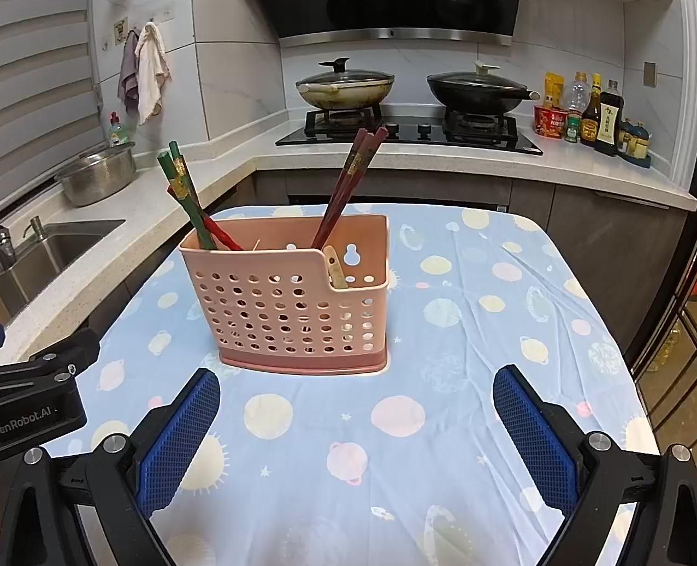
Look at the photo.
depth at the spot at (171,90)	76.1 centimetres
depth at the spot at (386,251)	30.2 centimetres
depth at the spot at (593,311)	37.7 centimetres
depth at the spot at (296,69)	118.3 centimetres
